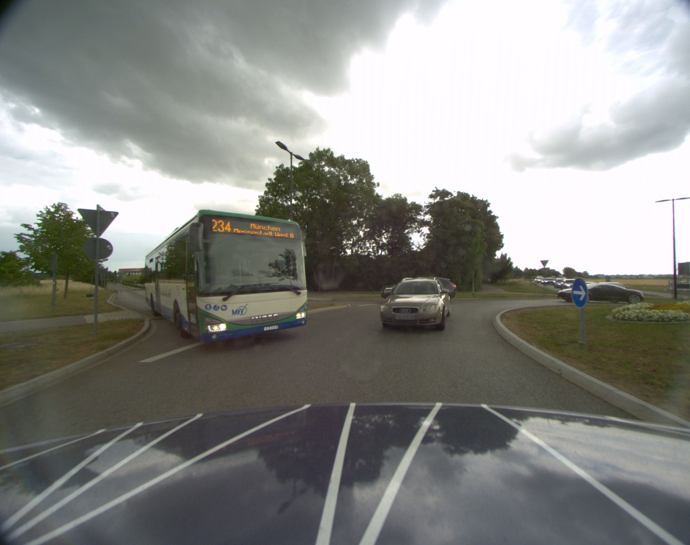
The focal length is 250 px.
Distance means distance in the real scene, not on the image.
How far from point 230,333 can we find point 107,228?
17.5 feet

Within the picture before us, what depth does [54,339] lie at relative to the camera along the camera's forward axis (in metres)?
7.64

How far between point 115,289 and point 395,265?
127 feet

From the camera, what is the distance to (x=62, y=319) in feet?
37.8

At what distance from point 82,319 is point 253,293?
1152 cm

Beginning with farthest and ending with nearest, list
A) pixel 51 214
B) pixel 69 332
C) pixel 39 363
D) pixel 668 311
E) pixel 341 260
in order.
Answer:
1. pixel 341 260
2. pixel 51 214
3. pixel 69 332
4. pixel 668 311
5. pixel 39 363

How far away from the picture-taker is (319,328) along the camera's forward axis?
325 inches

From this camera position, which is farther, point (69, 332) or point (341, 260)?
point (341, 260)

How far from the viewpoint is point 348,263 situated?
27161 millimetres

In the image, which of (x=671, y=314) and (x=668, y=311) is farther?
(x=668, y=311)

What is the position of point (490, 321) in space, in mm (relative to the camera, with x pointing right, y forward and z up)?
(4738, 8114, -1586)

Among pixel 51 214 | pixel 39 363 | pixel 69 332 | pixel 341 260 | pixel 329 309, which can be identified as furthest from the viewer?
pixel 341 260

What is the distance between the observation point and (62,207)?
16.0 metres

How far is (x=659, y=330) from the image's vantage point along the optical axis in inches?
205

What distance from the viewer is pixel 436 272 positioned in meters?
29.2

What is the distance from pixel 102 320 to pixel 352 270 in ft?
74.0

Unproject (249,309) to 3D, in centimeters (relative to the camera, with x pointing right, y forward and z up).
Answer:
(-201, 548, -78)

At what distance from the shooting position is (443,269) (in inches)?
1140

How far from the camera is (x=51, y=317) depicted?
11.8 metres

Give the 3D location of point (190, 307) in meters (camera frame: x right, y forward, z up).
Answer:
(-3.01, 5.10, -0.70)

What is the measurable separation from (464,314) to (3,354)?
13.4 metres

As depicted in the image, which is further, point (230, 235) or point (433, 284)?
point (433, 284)

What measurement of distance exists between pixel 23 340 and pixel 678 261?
3858 cm
